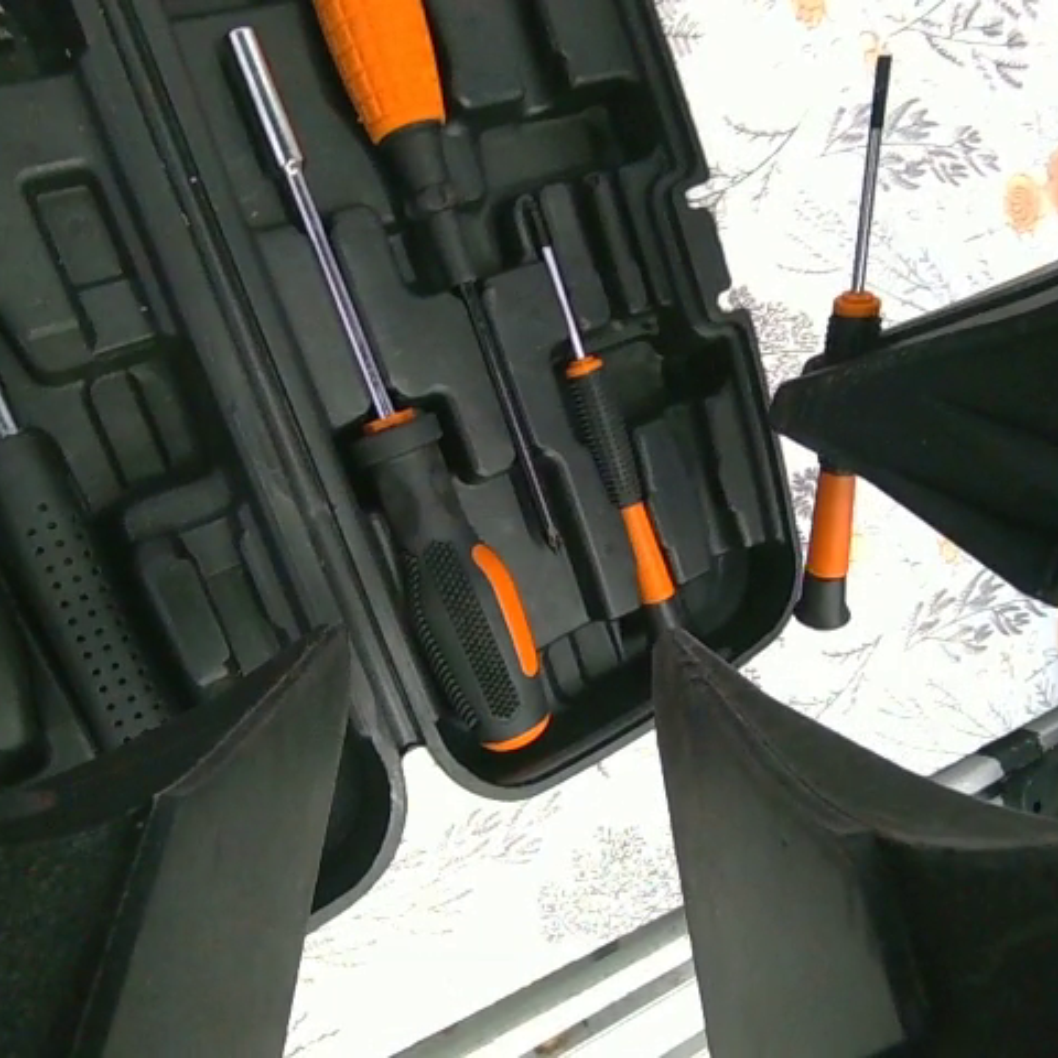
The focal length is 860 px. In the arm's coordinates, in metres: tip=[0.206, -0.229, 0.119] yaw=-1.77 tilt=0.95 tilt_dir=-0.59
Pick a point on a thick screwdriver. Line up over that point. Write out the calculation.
Thick screwdriver: at (477, 640)
Spot straight below the gripper: (356, 606)
Gap right in the picture ~ 0.031 m
Gap up in the picture ~ -0.010 m
Picture right, in the arm's axes = (cos(yaw), sin(yaw)) = (cos(-1.77), sin(-1.77)) = (-0.198, -0.980)
Picture up, in the arm's axes = (-sin(yaw), cos(yaw)) = (0.980, -0.198)
Move = gap right * picture right + gap up * picture up = 0.031 * (-0.198, -0.980) + (-0.010) * (0.980, -0.198) = (-0.016, -0.028) m
Target = tip + move = (0.206, -0.229) + (-0.016, -0.028) = (0.190, -0.257) m
Length of the move = sqrt((-0.016)**2 + (-0.028)**2) = 0.032 m
Already lined up (within 0.02 m)? 0.032 >= 0.02, so no
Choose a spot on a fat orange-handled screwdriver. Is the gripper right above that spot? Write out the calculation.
Fat orange-handled screwdriver: at (378, 38)
Spot straight below the gripper: (356, 606)
Gap right in the picture ~ 0.005 m
Gap up in the picture ~ 0.144 m
Picture right, in the arm's axes = (cos(yaw), sin(yaw)) = (cos(-1.77), sin(-1.77)) = (-0.198, -0.980)
Picture up, in the arm's axes = (-sin(yaw), cos(yaw)) = (0.980, -0.198)
Move = gap right * picture right + gap up * picture up = 0.005 * (-0.198, -0.980) + 0.144 * (0.980, -0.198) = (0.140, -0.033) m
Target = tip + move = (0.206, -0.229) + (0.140, -0.033) = (0.346, -0.262) m
Length of the move = sqrt(0.140**2 + (-0.033)**2) = 0.144 m
Lined up (within 0.02 m)? 0.144 >= 0.02, so no
